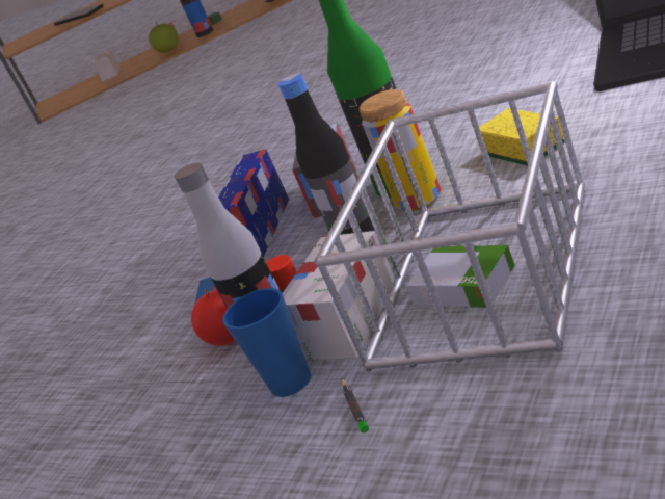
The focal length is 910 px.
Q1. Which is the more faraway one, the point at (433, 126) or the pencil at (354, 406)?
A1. the point at (433, 126)

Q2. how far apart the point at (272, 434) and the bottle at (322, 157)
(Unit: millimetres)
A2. 340 millimetres

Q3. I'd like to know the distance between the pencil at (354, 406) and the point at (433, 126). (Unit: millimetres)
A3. 368 millimetres

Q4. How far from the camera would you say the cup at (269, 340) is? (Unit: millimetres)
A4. 894 millimetres

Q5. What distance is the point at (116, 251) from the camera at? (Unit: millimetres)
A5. 1438 millimetres

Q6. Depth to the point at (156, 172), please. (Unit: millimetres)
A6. 1689 millimetres

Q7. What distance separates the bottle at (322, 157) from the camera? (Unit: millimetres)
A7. 1066 millimetres

